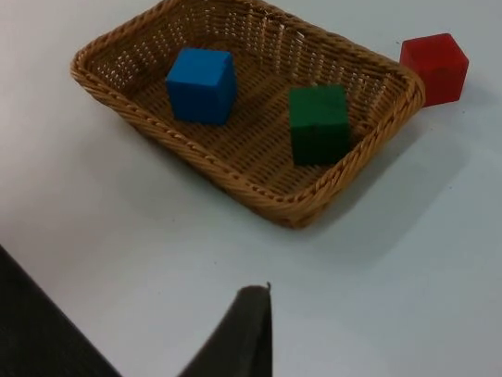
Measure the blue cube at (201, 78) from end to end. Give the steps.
True span ~ 6.8 cm
Edge pixels: (198, 121), (204, 50)
Apparent span = sqrt((204 - 198)**2 + (121 - 50)**2) = 71 px
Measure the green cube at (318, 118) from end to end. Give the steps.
True span ~ 6.9 cm
Edge pixels: (316, 86), (323, 163)
Apparent span = sqrt((323 - 316)**2 + (163 - 86)**2) = 77 px
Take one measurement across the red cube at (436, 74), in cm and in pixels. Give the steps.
True span ~ 6.6 cm
Edge pixels: (429, 36), (442, 103)
Apparent span = sqrt((442 - 429)**2 + (103 - 36)**2) = 68 px
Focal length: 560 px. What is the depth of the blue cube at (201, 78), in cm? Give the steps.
Depth = focal length * true span / apparent span = 560 * 6.8 / 71 = 53.6 cm
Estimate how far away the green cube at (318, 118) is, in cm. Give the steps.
Depth = focal length * true span / apparent span = 560 * 6.9 / 77 = 50.2 cm
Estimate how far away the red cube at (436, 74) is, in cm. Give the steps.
Depth = focal length * true span / apparent span = 560 * 6.6 / 68 = 54.4 cm
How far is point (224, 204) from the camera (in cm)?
49.3
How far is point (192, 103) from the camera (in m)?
0.530
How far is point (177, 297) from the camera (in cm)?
43.5
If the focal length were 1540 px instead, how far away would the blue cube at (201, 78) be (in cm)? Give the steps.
Depth = focal length * true span / apparent span = 1540 * 6.8 / 71 = 147.5 cm
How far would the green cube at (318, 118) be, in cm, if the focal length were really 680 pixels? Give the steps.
Depth = focal length * true span / apparent span = 680 * 6.9 / 77 = 60.9 cm
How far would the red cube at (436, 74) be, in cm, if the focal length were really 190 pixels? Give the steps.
Depth = focal length * true span / apparent span = 190 * 6.6 / 68 = 18.4 cm
